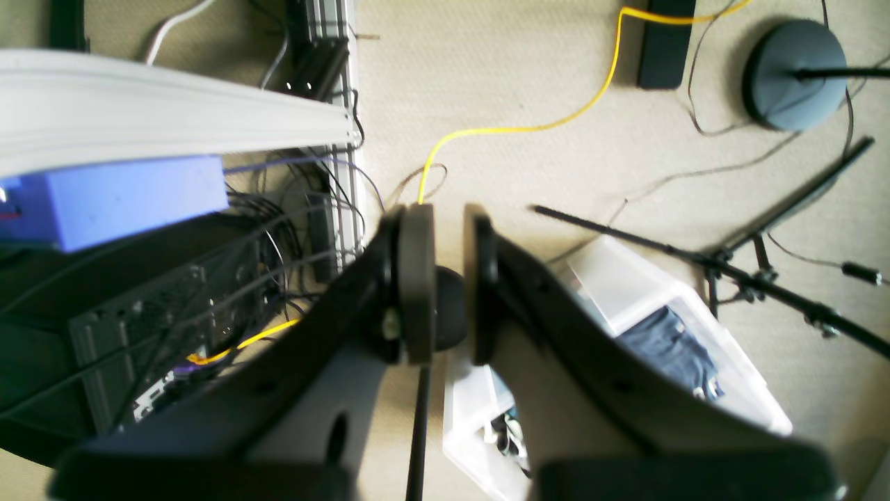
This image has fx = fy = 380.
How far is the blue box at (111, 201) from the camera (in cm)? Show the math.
Physical size ≈ 4.0 cm
Endpoints: (106, 163), (116, 238)
Apparent size = √((116 − 106)² + (238 − 163)²) = 76 px
Depth = focal length × physical size ÷ apparent size = 380 × 4.0 ÷ 76 = 20.0 cm
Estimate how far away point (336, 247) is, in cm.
82.3
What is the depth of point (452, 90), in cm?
77.1
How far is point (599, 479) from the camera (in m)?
0.038
